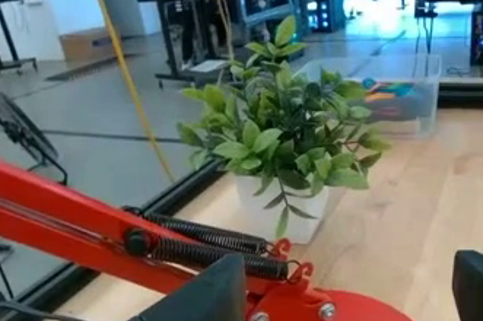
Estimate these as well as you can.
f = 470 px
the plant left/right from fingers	left: 2.3 centimetres
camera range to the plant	36.7 centimetres
